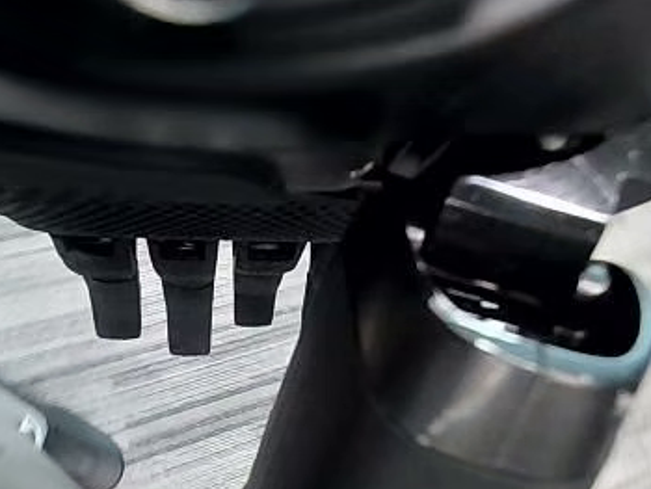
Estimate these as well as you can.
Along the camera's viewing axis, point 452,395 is 6.2 cm out.
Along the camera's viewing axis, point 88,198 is 7.2 cm out.
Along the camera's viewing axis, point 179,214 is 8.1 cm out.
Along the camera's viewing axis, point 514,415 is 6.1 cm out.
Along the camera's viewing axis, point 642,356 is 6.5 cm out.
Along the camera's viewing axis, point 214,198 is 7.4 cm out.
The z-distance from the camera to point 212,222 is 8.5 cm.
